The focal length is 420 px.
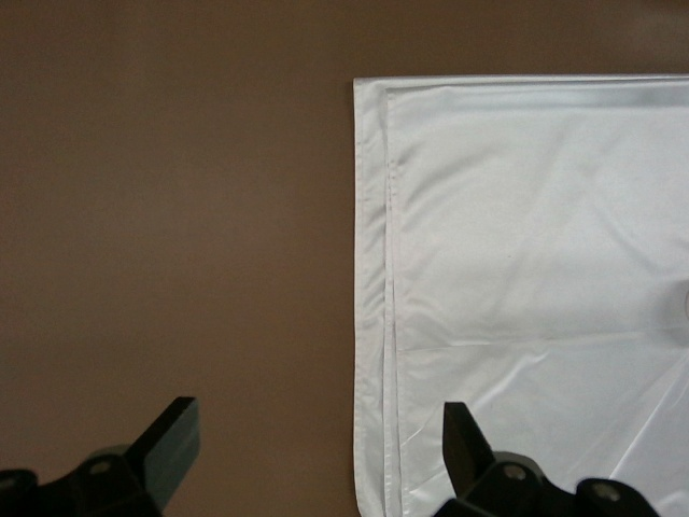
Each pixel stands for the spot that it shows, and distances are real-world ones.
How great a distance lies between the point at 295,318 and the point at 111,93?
393 mm

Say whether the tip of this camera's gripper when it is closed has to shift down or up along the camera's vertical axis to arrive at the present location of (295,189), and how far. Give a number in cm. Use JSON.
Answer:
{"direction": "up", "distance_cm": 16.3}

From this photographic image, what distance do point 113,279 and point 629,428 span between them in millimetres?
755

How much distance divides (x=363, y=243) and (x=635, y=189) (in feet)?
1.26

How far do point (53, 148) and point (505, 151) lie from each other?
61.3 cm

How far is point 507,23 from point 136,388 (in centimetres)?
71.4

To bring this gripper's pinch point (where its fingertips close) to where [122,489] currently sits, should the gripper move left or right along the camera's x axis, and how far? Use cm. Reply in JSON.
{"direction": "left", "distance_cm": 4.3}

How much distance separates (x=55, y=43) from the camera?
0.55 metres

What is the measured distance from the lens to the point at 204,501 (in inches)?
23.29

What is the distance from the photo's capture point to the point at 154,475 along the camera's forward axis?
0.391ft

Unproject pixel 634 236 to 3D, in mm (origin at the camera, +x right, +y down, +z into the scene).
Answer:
(398, -37, 574)

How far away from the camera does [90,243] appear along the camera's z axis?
568mm

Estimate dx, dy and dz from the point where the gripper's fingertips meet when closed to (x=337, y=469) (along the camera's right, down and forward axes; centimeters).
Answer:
(-0.4, 23.1, 42.7)

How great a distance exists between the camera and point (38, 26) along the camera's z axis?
1.807ft

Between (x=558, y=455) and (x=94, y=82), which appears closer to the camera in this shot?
(x=94, y=82)

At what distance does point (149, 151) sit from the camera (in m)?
0.56

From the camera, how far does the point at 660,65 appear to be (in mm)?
561

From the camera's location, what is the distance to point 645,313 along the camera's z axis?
1.905 feet

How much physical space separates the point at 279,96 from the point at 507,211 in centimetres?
34.7

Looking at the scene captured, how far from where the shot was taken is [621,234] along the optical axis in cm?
57.3

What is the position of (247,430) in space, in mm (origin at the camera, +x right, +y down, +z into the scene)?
(-142, 236, 586)

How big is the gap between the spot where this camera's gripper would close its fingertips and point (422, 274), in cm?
42.7

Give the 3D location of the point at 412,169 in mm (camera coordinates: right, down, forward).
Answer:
(88, -126, 565)
